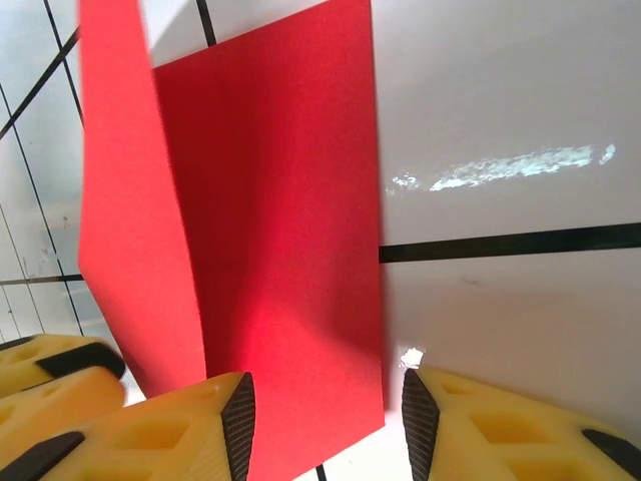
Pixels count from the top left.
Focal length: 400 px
Question: How far off is the red paper sheet at (270, 115) from the hand's fingertips? Tell me briefly.
Answer: Approximately 2.7 inches.

